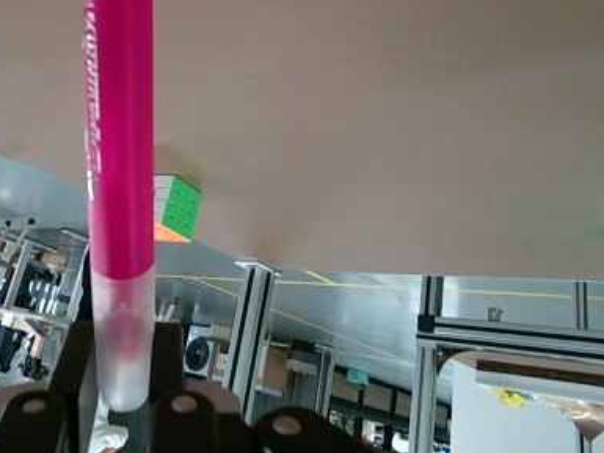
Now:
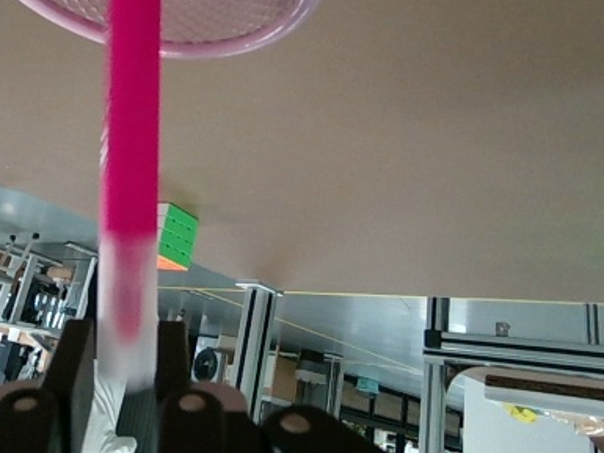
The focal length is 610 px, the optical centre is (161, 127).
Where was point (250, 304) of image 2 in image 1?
[248, 284]
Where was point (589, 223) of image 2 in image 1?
[587, 195]
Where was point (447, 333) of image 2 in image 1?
[440, 317]
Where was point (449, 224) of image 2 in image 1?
[450, 198]
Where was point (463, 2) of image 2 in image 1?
out of view
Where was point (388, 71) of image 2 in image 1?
[400, 34]
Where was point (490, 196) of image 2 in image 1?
[492, 167]
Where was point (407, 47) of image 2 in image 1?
[420, 9]
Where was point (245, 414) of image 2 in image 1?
on the gripper
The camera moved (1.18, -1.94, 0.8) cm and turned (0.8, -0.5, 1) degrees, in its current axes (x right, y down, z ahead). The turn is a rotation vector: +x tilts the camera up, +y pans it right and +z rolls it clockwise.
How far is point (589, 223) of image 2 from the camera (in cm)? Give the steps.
Match in image 1: (587, 195)
Lens distortion: small
Without the rotation = (587, 195) rotated by (-0.8, 0.5, -1) degrees = (597, 197)
Parallax in y = 197 - 223 = -26 px
Pixels from centre = 197 - 127 = 70 px
Depth = (focal length · move down - pixels from centre · move ahead) / parallax = (610 · (-1.94) - 70 · 0.8) / (-26) = (-1183.4 - 56) / (-26) = -1239.4 / (-26) = 47.7 cm
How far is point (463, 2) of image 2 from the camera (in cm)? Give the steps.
Match in image 1: out of view, so can't triangulate
Depth by eye ≈ 27.0 cm
